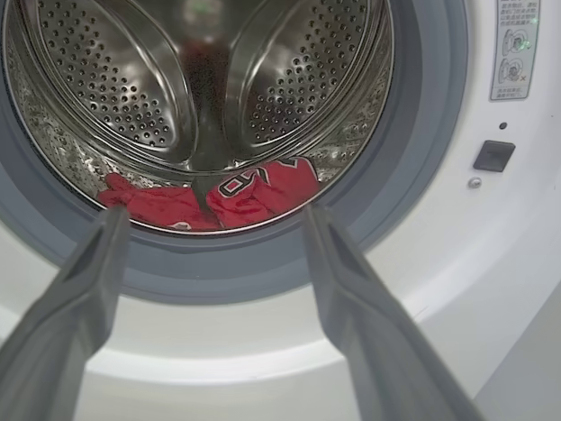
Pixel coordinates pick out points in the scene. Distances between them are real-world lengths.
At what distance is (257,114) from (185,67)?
140mm

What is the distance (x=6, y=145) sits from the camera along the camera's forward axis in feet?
0.99

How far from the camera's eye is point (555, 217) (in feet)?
1.12

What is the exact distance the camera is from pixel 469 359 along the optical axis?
429 mm

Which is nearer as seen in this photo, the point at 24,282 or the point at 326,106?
the point at 24,282

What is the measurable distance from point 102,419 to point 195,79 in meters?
0.47

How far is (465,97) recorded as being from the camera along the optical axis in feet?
0.99

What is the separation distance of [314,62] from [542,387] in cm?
68.0

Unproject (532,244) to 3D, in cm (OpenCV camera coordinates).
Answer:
(18.6, 2.5, 35.3)

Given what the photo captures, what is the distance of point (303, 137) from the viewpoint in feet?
2.38

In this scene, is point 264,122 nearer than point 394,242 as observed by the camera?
No

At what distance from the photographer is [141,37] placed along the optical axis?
60.0cm

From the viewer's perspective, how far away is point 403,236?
14.27 inches

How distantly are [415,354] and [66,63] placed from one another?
69.6 centimetres

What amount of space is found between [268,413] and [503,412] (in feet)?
1.63

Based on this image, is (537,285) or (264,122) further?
(264,122)

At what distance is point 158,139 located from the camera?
0.70m

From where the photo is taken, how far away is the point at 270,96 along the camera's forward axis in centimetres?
69.7

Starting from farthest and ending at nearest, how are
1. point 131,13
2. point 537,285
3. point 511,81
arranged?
point 131,13
point 537,285
point 511,81

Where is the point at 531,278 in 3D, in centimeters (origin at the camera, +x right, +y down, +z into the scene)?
(19.7, 5.3, 37.5)

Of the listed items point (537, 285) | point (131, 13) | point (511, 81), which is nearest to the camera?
point (511, 81)

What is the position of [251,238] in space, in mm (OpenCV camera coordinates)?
(-29, 27, 426)

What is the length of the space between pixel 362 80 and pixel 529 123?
401 mm
